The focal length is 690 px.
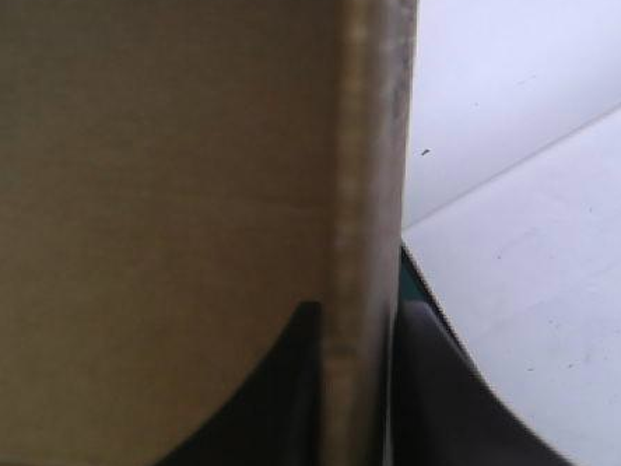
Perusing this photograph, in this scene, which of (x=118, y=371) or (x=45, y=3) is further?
(x=118, y=371)

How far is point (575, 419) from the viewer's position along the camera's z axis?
1.418 ft

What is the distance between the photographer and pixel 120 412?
201mm

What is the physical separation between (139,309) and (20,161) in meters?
0.050

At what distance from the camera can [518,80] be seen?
0.519 m

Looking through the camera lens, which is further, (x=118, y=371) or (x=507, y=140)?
(x=507, y=140)

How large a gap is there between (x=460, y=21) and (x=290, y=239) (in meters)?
0.393

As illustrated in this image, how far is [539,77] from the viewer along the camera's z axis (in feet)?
1.701

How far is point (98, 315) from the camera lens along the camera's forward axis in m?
0.194

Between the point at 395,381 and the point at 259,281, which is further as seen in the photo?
the point at 259,281

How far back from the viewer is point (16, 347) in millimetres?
201

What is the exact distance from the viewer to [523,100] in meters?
0.521

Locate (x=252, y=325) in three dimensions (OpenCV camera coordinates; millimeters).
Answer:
(-15, 24, 188)

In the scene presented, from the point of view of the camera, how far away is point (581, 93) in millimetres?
517

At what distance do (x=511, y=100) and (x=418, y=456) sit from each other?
1.548 ft

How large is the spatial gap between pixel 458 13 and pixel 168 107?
0.395 meters

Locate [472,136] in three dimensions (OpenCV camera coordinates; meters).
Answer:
(0.126, -0.075, 0.527)

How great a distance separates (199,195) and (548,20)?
1.381ft

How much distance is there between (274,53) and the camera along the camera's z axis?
168mm

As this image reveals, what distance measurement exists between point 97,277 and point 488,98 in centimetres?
40.1

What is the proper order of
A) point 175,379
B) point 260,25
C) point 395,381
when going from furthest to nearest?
point 175,379 → point 260,25 → point 395,381

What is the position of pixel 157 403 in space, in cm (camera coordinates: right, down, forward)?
(-4.2, 4.6, 19.9)

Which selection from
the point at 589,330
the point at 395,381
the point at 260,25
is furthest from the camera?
the point at 589,330
